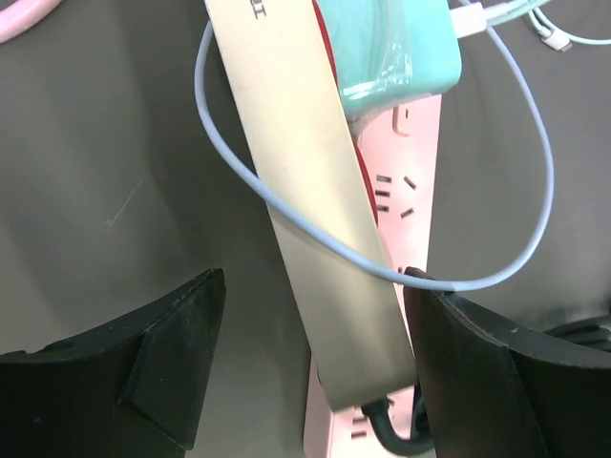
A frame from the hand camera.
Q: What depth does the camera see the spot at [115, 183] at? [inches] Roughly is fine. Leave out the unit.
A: 6
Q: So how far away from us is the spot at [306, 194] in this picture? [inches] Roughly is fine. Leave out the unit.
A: 4
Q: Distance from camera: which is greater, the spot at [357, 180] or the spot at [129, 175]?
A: spot at [129, 175]
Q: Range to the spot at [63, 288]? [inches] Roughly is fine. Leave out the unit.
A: 5
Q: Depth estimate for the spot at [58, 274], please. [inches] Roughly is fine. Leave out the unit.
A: 5
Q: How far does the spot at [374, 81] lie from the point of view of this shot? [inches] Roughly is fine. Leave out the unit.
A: 5
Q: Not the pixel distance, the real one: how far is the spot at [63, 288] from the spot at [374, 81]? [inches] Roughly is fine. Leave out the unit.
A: 5
